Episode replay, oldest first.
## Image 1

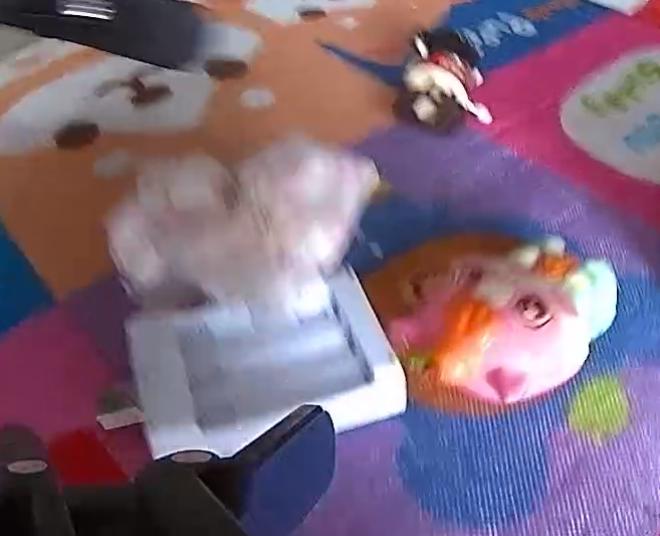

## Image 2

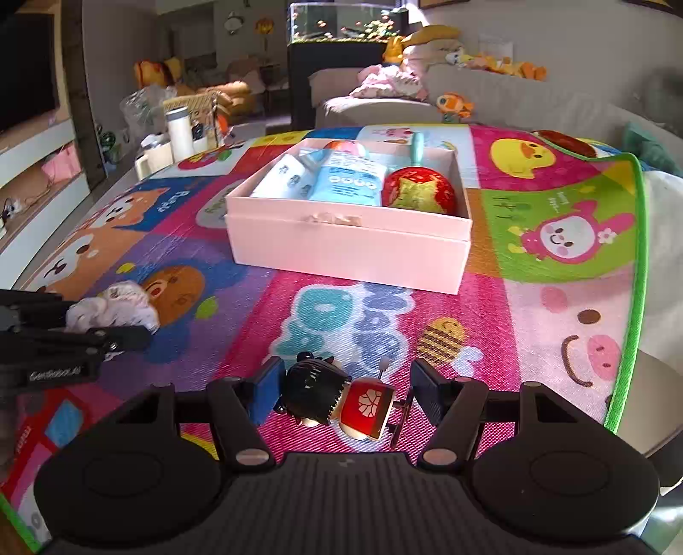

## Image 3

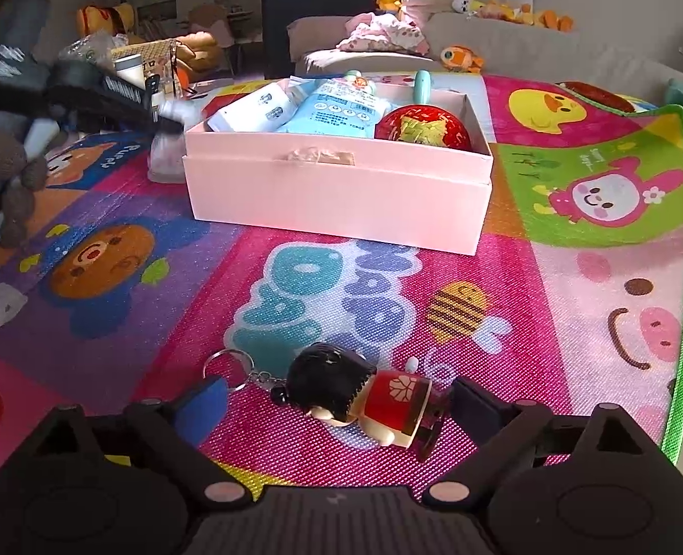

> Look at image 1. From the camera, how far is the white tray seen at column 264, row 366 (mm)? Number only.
217
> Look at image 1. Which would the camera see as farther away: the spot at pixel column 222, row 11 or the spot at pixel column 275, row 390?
spot at pixel column 222, row 11
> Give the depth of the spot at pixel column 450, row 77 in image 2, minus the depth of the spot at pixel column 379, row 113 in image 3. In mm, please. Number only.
1154
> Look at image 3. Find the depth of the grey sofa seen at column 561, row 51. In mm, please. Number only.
935
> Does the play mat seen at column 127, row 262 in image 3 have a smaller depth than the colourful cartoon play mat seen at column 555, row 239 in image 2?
Yep
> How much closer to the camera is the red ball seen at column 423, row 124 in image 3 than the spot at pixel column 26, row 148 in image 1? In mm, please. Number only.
75
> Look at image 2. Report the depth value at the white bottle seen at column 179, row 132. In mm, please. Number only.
702
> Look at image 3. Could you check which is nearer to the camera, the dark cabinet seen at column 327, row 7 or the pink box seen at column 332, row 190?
pink box
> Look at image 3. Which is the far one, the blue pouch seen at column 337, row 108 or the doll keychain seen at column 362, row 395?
blue pouch
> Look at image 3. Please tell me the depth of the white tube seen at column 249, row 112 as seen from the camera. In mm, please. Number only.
253
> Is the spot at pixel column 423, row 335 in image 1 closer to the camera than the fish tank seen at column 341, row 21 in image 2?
Yep
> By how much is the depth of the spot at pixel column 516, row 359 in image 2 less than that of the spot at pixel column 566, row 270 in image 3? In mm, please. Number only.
30
